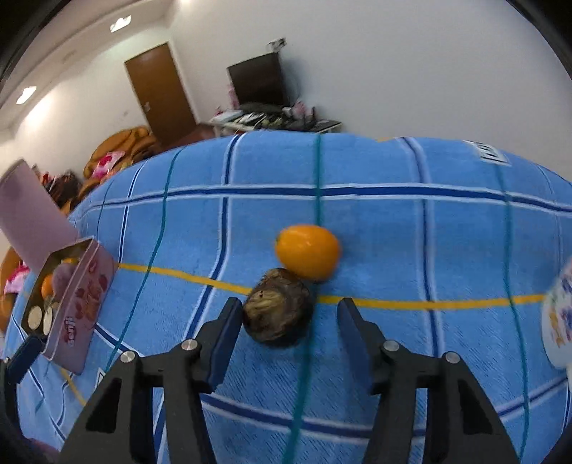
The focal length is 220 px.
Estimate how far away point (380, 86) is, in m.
0.84
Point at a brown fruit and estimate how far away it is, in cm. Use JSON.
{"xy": [277, 308], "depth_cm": 11.1}
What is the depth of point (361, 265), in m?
0.14
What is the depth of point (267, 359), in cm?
11.8
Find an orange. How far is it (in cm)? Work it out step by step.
Position in the image: (307, 250)
Edge pixels: (276, 239), (338, 261)
Apparent size = sqrt((338 - 276)^2 + (261 - 239)^2) = 66 px
Physical size ≈ 4.0 cm
Depth = focal length * physical size / apparent size = 220 * 4.0 / 66 = 13.3 cm
